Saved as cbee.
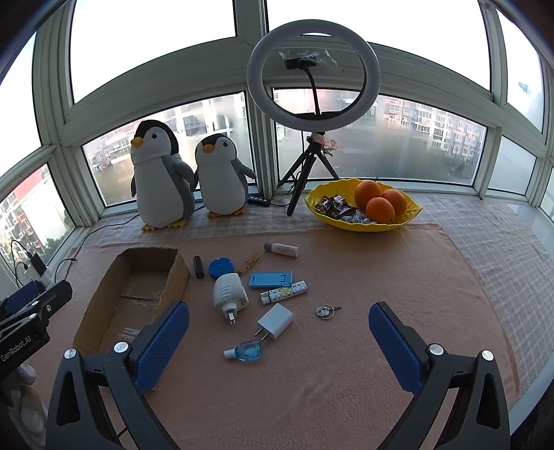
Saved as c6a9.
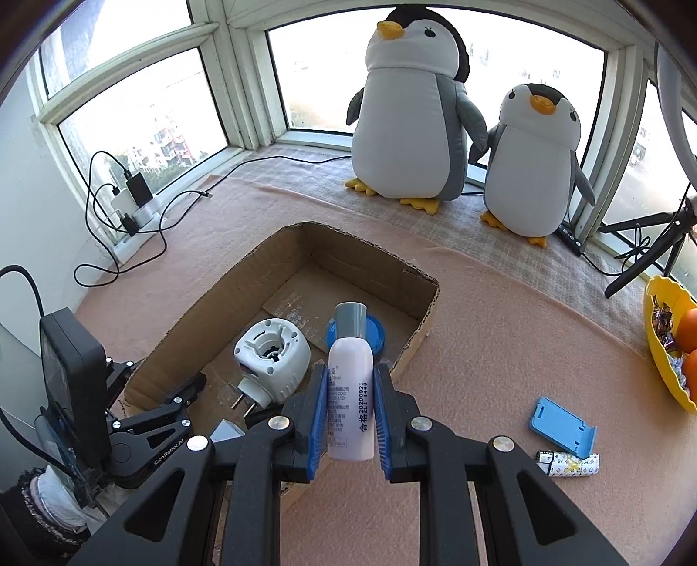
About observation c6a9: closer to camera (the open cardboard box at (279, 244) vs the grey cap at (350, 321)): The grey cap
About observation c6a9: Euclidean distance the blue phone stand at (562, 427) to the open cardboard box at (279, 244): 33.3 cm
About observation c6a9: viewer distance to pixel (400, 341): 24.1 cm
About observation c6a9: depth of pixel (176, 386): 22.3 cm
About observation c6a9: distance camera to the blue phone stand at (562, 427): 16.7 cm
